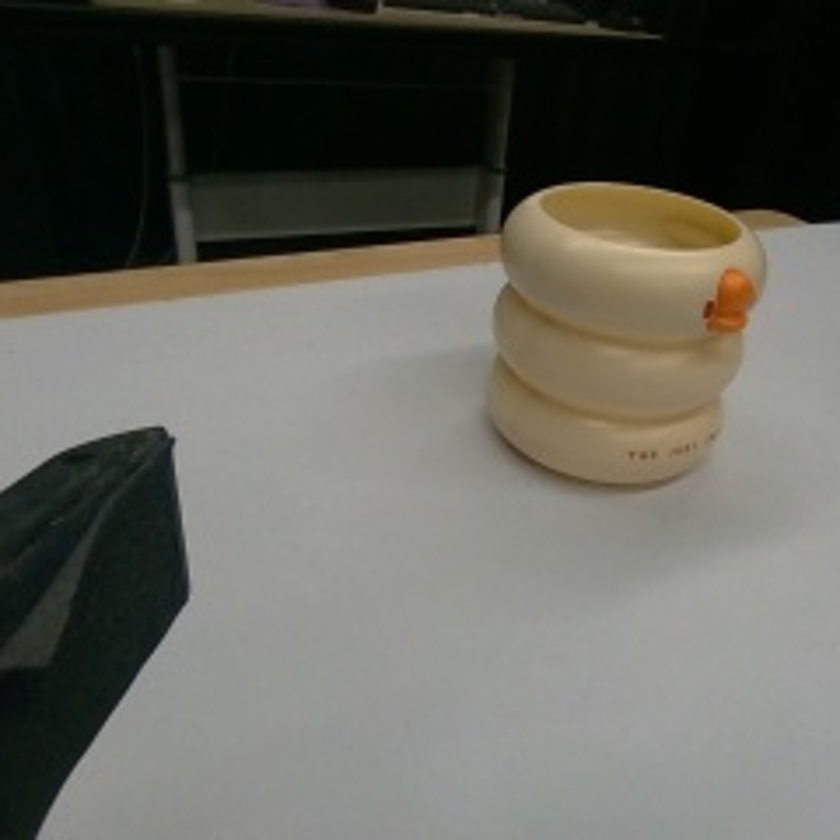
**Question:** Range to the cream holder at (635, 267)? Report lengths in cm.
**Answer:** Approximately 25.7 cm.

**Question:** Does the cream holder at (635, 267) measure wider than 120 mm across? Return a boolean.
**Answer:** False

